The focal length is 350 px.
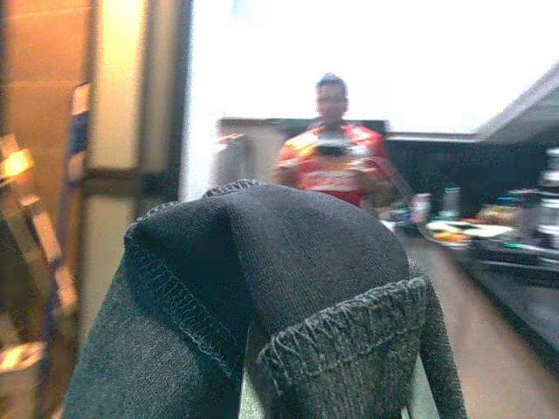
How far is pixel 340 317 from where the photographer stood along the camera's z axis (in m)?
0.07

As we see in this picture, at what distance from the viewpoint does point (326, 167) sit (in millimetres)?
1390

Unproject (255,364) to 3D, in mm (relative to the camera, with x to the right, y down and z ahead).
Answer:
(-5, 33, 73)

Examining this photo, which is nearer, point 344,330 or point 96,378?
point 344,330

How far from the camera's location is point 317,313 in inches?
2.64

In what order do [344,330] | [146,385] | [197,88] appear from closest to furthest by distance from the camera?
[344,330] < [146,385] < [197,88]

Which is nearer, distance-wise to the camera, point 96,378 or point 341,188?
point 96,378

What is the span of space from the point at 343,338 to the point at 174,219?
4.9cm

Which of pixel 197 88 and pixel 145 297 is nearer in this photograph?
pixel 145 297

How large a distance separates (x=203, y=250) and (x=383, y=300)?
0.04 meters

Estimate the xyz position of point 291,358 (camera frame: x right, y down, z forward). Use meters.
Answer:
(0.002, 0.028, 0.064)

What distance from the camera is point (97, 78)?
1113mm

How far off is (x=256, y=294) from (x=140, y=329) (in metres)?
0.04

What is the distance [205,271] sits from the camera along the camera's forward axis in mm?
89

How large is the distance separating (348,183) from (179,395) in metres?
1.33

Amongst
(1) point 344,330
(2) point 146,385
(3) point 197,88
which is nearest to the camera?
(1) point 344,330

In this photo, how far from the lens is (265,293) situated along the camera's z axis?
74 mm

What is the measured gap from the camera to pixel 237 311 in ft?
0.28

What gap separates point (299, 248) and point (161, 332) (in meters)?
0.04

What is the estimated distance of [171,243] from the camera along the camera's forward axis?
9.0cm

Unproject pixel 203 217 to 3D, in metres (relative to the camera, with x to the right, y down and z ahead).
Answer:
(-0.018, 0.003, 0.087)

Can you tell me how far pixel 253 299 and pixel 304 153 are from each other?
1380 mm

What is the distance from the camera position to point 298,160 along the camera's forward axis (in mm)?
1441
